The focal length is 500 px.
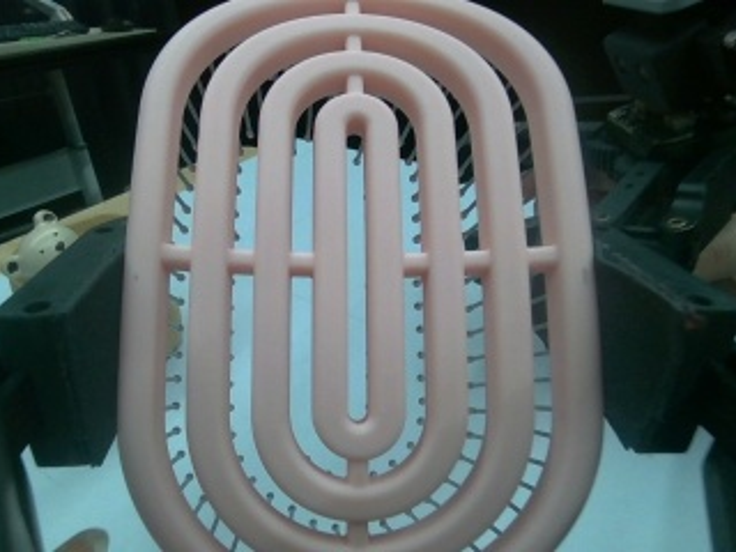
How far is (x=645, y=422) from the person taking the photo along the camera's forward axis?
73 mm

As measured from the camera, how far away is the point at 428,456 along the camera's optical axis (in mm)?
73

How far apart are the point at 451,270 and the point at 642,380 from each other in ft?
0.099

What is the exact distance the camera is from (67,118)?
157.1 centimetres

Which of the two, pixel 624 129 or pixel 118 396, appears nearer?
pixel 118 396

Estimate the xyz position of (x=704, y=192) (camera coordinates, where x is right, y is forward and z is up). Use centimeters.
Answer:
(11.5, 18.2, 2.9)

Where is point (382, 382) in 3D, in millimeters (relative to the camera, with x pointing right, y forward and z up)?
(2, 74, -16)

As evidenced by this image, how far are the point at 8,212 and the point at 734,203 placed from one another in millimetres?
1902

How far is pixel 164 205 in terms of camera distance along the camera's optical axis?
0.073 metres

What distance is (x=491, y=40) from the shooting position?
3.46 inches

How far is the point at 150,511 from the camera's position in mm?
66

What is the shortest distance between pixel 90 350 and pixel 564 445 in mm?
69

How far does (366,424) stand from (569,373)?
30mm

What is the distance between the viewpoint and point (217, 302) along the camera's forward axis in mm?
70

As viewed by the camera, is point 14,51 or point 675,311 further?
point 14,51

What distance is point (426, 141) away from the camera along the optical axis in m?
0.082

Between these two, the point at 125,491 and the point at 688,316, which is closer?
the point at 688,316

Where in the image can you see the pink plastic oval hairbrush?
(357, 277)
